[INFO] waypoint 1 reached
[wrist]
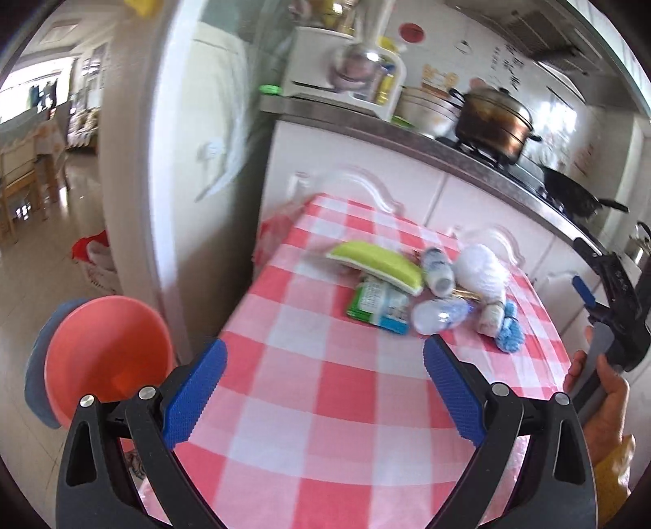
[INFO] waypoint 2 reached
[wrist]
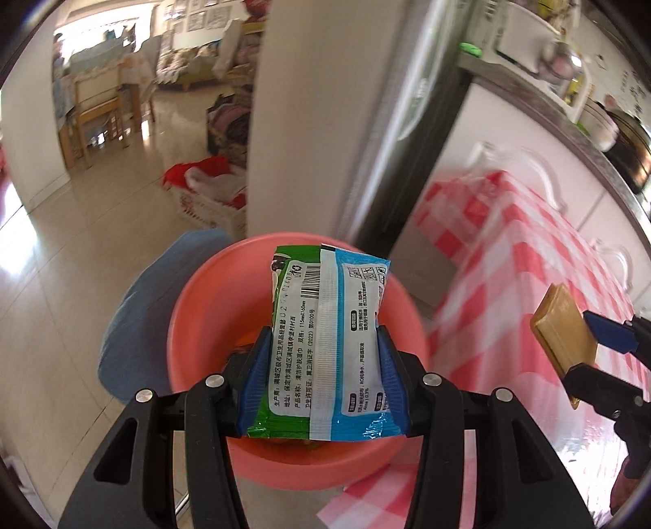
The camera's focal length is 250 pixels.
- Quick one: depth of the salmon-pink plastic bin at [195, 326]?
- Relative to the camera, the salmon-pink plastic bin at [195, 326] sits at a depth of 192 mm.
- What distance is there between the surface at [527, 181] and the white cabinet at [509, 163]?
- The white cabinet at [509, 163] lies at a distance from the surface at [527, 181] of about 60 mm.
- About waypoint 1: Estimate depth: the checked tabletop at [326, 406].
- The depth of the checked tabletop at [326, 406] is 186 mm.
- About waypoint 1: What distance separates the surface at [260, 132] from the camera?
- From where the picture was taken, the surface at [260, 132] is about 586 mm away.
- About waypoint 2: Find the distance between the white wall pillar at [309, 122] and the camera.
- Along the camera's viewing axis, the white wall pillar at [309, 122] is 290 mm out.
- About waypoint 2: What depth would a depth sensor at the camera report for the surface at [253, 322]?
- The distance between the lens and the surface at [253, 322] is 322 mm.
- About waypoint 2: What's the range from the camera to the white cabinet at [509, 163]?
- In camera coordinates, the white cabinet at [509, 163] has a depth of 399 mm.
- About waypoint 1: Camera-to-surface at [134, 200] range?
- Judging by eye, the surface at [134, 200] is 292 mm from the camera.
